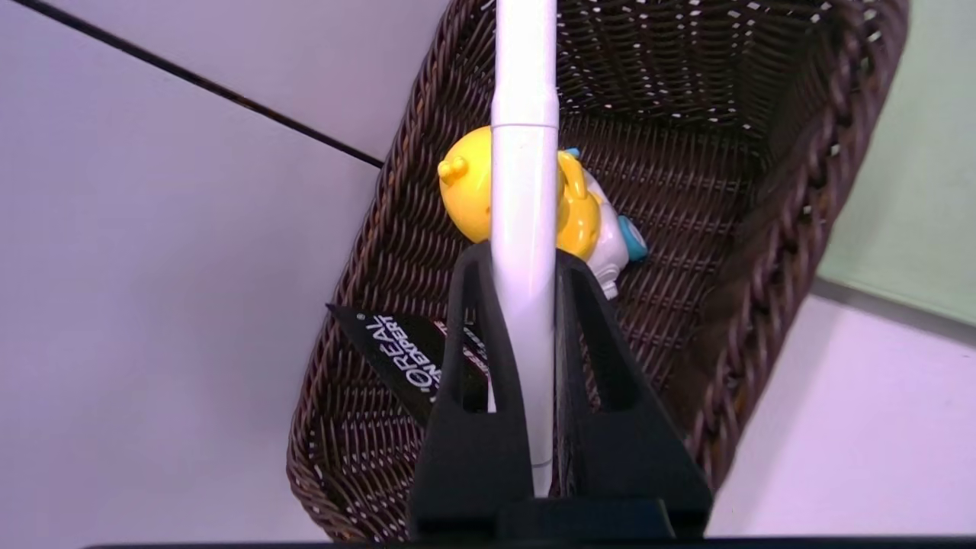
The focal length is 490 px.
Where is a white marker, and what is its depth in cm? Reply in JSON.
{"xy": [522, 191], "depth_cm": 14.3}
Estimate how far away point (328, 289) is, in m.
0.282
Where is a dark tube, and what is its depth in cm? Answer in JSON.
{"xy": [397, 355], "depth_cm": 19.9}
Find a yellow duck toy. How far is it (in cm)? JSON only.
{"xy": [466, 183], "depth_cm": 19.7}
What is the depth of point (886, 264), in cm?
21.7
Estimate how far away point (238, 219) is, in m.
0.232
